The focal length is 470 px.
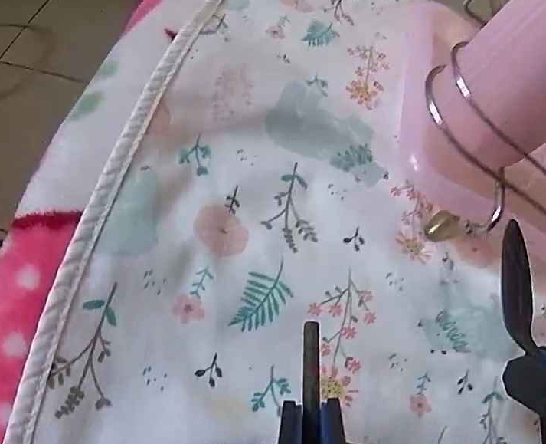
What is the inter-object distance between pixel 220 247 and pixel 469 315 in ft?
0.40

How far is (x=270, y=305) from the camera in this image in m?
0.17

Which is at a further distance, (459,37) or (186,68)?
(459,37)

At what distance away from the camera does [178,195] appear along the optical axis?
6.85 inches

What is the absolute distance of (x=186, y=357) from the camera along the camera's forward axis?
15.0 centimetres

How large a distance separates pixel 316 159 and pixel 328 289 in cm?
6.5

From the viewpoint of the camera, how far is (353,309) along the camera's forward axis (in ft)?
0.60

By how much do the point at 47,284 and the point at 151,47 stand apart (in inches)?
4.69

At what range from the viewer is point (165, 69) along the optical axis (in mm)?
187

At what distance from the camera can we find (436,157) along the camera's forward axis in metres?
0.20

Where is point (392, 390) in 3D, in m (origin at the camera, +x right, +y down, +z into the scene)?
(0.048, 0.067, 0.177)

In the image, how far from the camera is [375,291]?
0.19 metres

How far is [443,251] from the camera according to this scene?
223 millimetres

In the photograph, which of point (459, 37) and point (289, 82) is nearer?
point (289, 82)

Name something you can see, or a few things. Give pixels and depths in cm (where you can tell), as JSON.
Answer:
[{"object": "floral cloth", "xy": [238, 203], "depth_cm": 18.7}, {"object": "thin black utensil handle", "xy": [311, 366]}, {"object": "spoon", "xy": [517, 284], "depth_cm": 17.0}]

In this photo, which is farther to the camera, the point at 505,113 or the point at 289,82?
the point at 289,82

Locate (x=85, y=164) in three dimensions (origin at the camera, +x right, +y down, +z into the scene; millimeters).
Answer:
(-68, -22, 162)

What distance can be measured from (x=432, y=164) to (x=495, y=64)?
54 millimetres
